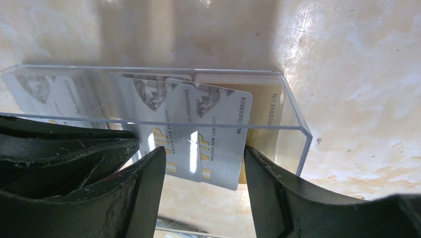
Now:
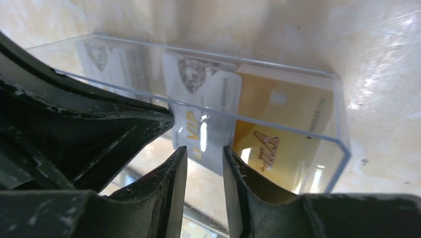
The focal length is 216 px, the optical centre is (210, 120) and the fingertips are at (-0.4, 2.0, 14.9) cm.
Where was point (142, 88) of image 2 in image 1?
[97, 114]
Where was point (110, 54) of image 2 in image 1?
[53, 83]
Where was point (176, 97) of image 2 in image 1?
[140, 117]
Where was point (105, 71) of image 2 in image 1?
[48, 103]
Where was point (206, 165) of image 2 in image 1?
[181, 175]
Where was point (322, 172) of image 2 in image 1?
[285, 156]
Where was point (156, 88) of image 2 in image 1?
[112, 112]
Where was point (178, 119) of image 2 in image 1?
[145, 138]
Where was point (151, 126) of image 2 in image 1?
[118, 154]
